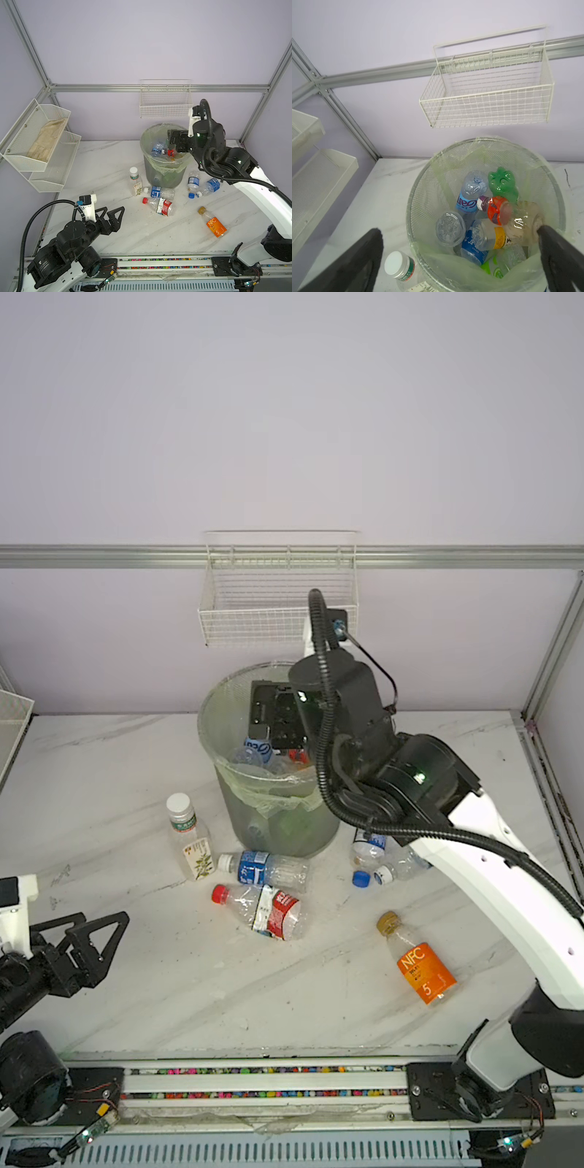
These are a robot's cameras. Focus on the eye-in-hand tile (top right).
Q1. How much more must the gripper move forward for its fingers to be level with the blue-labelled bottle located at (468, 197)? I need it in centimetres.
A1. 24.0

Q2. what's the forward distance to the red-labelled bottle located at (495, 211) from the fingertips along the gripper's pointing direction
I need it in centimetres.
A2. 18.3

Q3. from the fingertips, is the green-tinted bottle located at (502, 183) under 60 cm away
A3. Yes.

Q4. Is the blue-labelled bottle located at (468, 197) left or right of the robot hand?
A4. right

